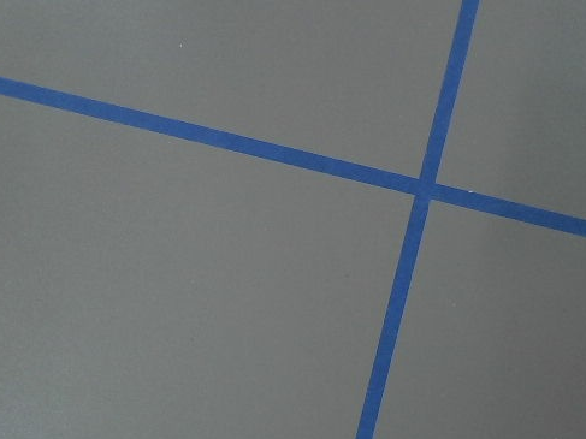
camera-to-point at (36, 407) distance:
0.34 metres
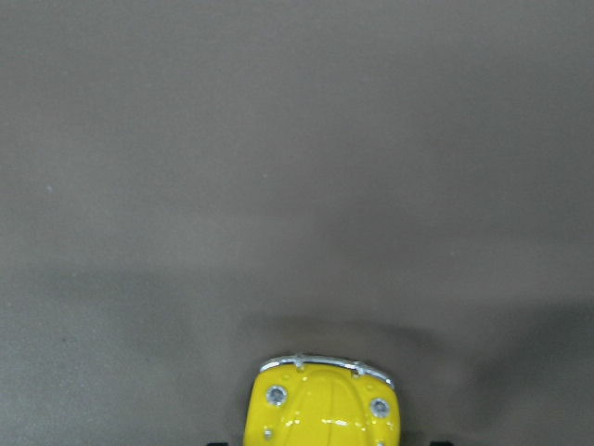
camera-to-point at (15, 49) distance:
0.12 metres
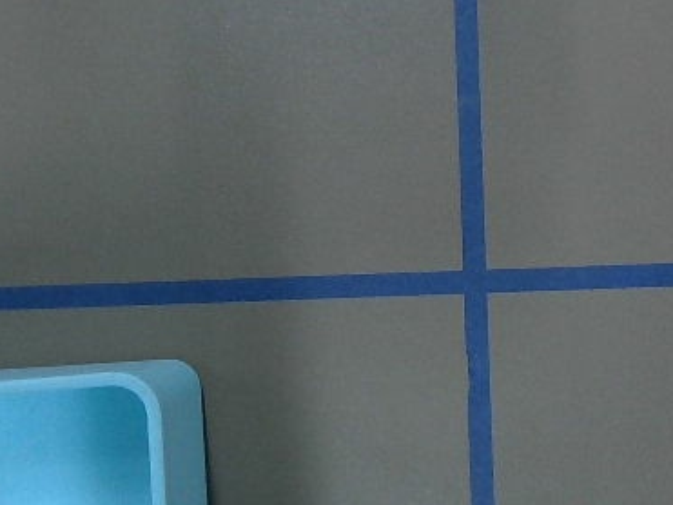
camera-to-point at (465, 342) distance:
0.37 metres
